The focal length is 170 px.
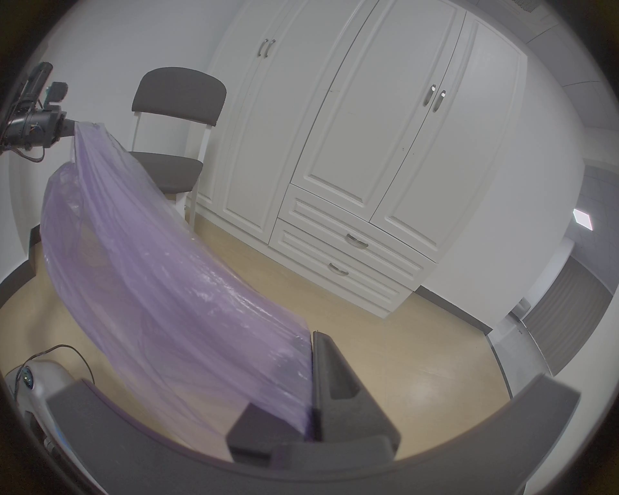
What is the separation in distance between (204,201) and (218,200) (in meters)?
0.13

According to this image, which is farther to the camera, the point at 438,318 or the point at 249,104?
the point at 438,318

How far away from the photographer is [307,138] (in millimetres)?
636

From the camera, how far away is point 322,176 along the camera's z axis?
0.69 metres

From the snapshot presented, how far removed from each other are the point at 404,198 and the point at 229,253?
887 mm

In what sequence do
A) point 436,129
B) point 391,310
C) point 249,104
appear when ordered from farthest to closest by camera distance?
point 391,310 → point 249,104 → point 436,129

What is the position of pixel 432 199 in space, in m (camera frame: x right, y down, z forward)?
(0.506, -0.200, 0.583)

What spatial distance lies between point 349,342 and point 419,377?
441mm

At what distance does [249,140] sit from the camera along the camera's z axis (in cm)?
70.6

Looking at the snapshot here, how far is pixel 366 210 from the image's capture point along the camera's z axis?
2.255 ft

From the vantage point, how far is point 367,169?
62.2cm

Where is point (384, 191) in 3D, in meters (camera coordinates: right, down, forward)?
(0.306, -0.233, 0.637)

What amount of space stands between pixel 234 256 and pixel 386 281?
2.630ft

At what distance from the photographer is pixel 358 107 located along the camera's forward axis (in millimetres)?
527

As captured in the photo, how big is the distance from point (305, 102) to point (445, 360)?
1611 millimetres

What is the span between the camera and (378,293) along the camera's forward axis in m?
0.82

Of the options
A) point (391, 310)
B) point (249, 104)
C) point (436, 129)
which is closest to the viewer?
point (436, 129)

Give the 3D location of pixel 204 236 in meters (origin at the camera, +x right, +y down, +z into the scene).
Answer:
(-0.609, -0.064, 0.864)

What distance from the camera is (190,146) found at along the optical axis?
0.80 m

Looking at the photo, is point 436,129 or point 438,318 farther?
point 438,318

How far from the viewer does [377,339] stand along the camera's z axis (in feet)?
2.46

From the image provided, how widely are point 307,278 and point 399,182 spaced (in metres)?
0.67

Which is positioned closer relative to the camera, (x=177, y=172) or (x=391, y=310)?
(x=177, y=172)
